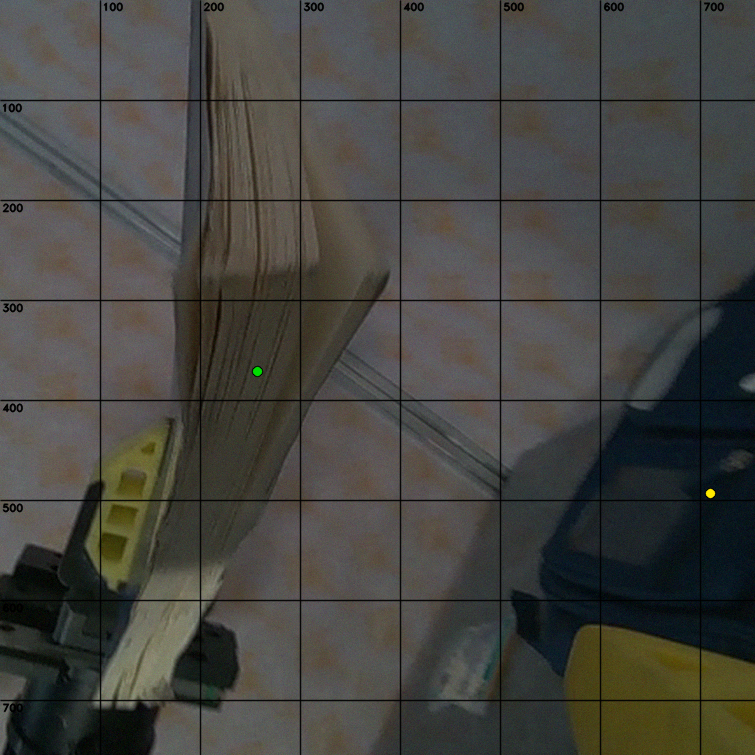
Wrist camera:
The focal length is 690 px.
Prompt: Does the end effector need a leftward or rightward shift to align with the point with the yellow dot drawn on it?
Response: right

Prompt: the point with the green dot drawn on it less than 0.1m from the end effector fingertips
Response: yes

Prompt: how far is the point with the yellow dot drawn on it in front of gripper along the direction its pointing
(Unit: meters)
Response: 0.271m

